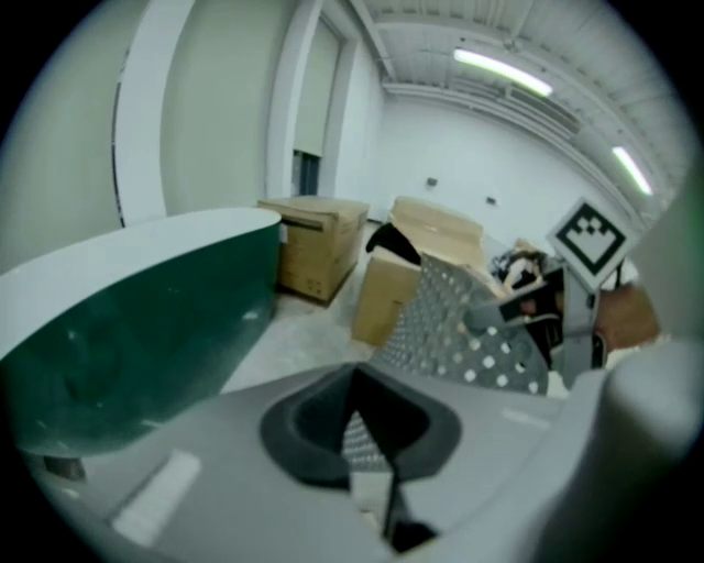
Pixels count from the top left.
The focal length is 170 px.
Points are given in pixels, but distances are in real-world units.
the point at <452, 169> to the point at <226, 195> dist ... 128.5 inches.
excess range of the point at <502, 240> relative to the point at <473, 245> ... 68.7 inches.
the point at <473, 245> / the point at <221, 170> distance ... 60.8 inches.
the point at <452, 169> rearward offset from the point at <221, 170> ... 60.9 inches.
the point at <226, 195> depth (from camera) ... 33.8 inches.
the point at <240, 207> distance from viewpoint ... 39.3 inches.
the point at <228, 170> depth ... 31.4 inches.
